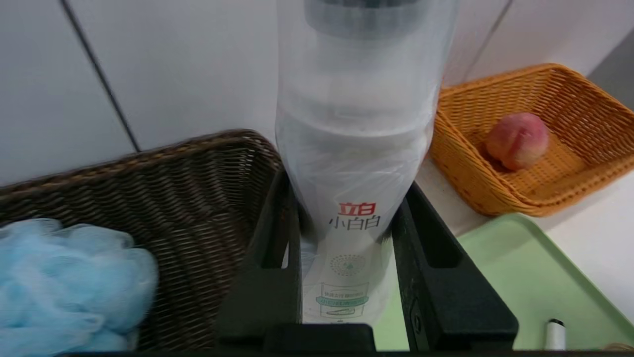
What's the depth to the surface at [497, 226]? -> ~402 millimeters.
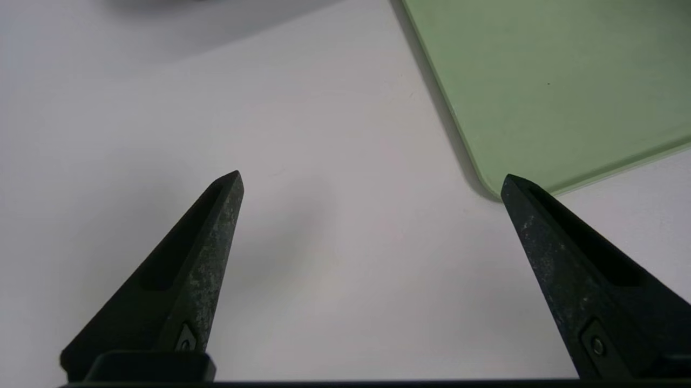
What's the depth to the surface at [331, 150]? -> ~290 millimeters.
